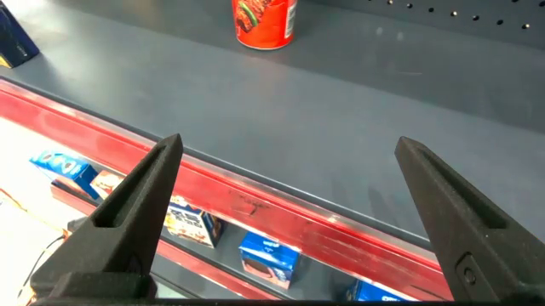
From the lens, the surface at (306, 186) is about 19.4 cm away.
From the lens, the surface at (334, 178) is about 19.7 cm away.
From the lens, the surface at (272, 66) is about 27.5 cm away.
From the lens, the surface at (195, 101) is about 24.4 cm away.
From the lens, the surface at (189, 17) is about 33.0 cm away.
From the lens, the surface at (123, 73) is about 26.8 cm away.
